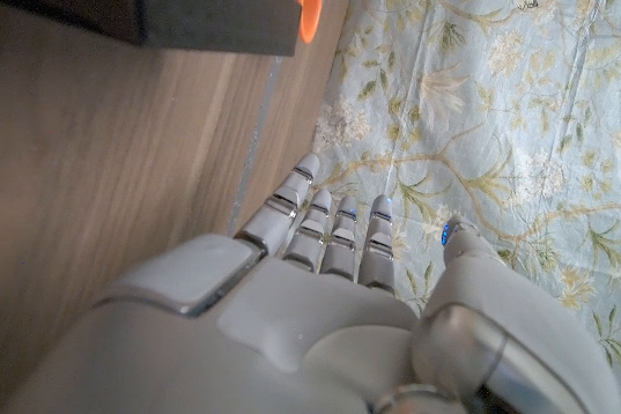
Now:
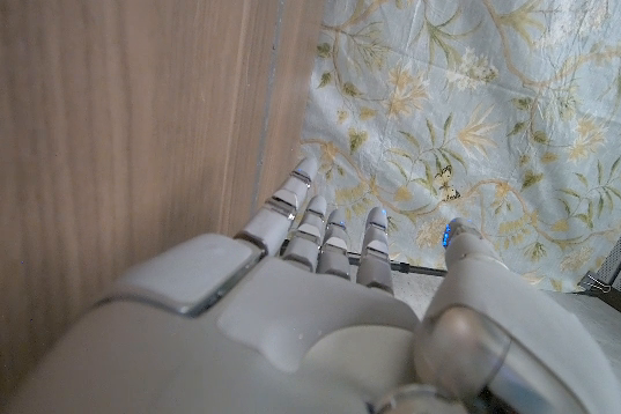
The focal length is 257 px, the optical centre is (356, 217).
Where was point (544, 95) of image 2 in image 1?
[521, 247]
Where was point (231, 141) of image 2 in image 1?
hidden
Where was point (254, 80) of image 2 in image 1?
hidden
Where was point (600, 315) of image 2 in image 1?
out of view
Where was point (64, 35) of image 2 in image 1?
out of view
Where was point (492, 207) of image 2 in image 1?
hidden
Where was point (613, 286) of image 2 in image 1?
out of view
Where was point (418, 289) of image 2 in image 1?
out of view
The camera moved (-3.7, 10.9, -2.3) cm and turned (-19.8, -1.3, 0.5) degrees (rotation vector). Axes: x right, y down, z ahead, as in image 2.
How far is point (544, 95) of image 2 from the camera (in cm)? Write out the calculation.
Same point in image 1: (521, 247)
Lens distortion: small, but non-square pixels can throw off triangulation
Estimated depth ≈ 54.4 cm
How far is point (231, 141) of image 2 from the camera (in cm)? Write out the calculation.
Same point in image 1: hidden, so can't triangulate
Estimated depth ≈ 22.6 cm
